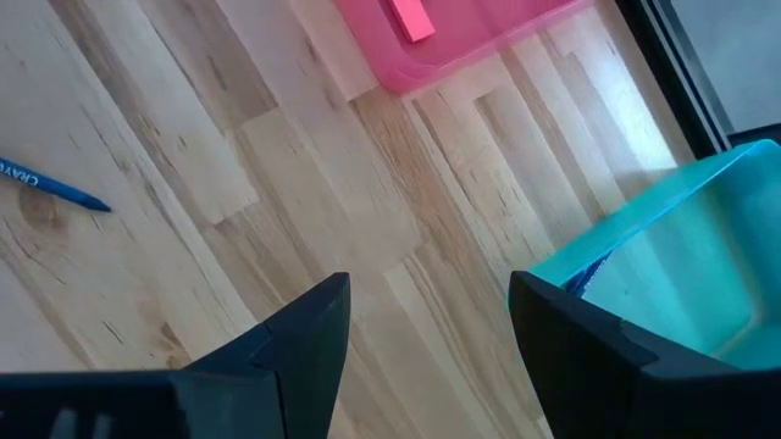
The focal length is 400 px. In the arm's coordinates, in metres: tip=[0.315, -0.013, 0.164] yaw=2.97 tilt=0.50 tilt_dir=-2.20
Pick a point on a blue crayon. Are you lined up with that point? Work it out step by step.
Blue crayon: pixel (15, 171)
Where the gripper would land: (354, 268)
Gap right in the picture ≈ -0.198 m
Gap up in the picture ≈ 0.056 m
Picture right, in the arm's axes = (cos(yaw), sin(yaw)) = (cos(2.97), sin(2.97)) = (-0.985, 0.171)
Picture up, in the arm's axes = (-sin(yaw), cos(yaw)) = (-0.171, -0.985)
Move = gap right × picture right + gap up × picture up = -0.198 × (-0.985, 0.171) + 0.056 × (-0.171, -0.985) = (0.185, -0.089) m
New position = tip + move = (0.315, -0.013) + (0.185, -0.089) = (0.500, -0.102) m
Distance to move = √(0.185² + (-0.089)²) = 0.205 m
Lined up (within 0.02 m)? 0.205 ≥ 0.02, so no
